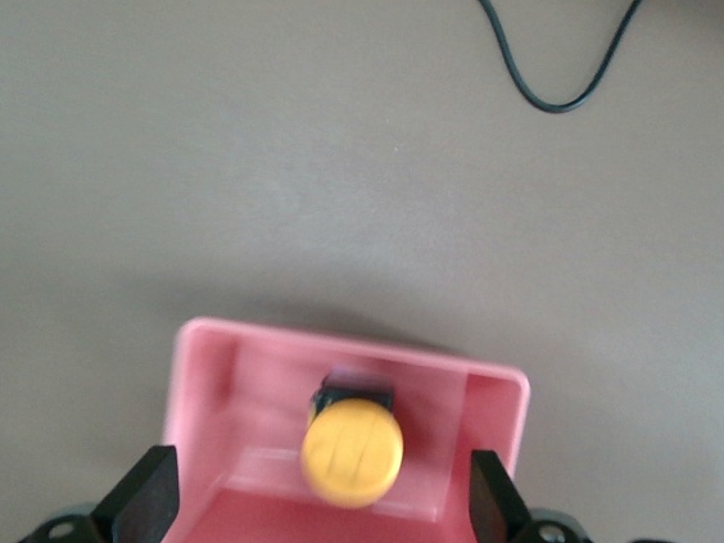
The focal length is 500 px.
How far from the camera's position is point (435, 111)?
26.8 centimetres

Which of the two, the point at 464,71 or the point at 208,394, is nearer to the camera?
the point at 208,394

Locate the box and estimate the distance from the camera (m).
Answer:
(211, 396), 0.235 m

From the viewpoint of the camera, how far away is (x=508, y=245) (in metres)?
0.270

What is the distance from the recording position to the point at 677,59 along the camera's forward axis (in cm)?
26.6

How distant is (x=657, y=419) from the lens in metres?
0.272

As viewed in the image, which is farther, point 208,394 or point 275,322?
point 275,322

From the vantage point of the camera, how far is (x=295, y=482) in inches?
10.60

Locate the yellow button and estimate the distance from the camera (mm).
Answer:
(352,452), 190 mm

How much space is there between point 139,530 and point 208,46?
23.7 centimetres

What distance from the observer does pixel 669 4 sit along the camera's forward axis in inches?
10.44

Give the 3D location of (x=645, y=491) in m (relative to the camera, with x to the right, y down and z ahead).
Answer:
(0.158, 0.123, 0.273)

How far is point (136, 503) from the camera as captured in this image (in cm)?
12.0

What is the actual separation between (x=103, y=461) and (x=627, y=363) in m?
0.295

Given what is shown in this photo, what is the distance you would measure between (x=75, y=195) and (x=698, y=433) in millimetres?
368

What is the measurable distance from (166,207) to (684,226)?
0.282m

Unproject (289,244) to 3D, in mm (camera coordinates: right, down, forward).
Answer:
(-39, -15, 270)

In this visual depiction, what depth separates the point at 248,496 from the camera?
0.862ft
